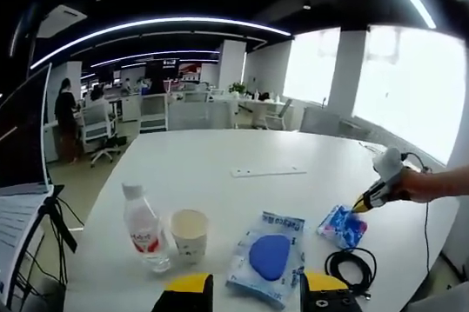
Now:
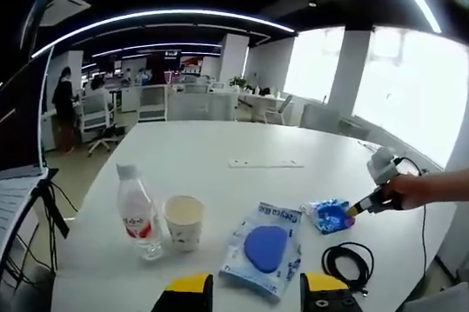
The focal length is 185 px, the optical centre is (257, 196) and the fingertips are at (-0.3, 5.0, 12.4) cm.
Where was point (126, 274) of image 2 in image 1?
[135, 286]
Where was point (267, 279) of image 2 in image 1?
[272, 287]
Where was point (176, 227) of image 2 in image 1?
[182, 240]
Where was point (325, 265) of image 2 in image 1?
[328, 270]
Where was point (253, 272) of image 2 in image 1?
[258, 281]
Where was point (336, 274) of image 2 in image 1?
[338, 277]
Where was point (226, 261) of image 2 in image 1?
[232, 271]
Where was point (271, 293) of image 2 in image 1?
[276, 300]
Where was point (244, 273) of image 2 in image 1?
[250, 282]
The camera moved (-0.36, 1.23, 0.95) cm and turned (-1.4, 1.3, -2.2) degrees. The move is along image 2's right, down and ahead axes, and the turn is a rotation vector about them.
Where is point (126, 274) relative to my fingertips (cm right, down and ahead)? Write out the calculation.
Match in image 1: (135, 286)
Lens distortion: too large to triangulate
Depth ≈ 23.2 cm
Right of the camera ≈ -22.0 cm
Down from the camera ≈ 13.1 cm
From the fingertips = (right, down, depth) − fingertips = (-22.0, 13.1, 23.2) − (-0.3, 5.0, 12.4) = (-21.7, 8.1, 10.8) cm
If I closed now, would that point be between the fingertips? no
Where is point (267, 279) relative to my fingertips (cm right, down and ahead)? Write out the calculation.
Match in image 1: (272, 287)
Lens distortion: small
Without the rotation = (272, 287) rotated by (1.4, -1.3, 2.2) degrees = (264, 282)
Parallax in x = 264 − 267 = -3 px, too small to triangulate
Depth ≈ 28.4 cm
Right of the camera ≈ 1.7 cm
Down from the camera ≈ 13.9 cm
From the fingertips = (right, down, depth) − fingertips = (1.7, 13.9, 28.4) − (-0.3, 5.0, 12.4) = (2.0, 8.9, 16.0) cm
If I closed now, would that point be between the fingertips? no
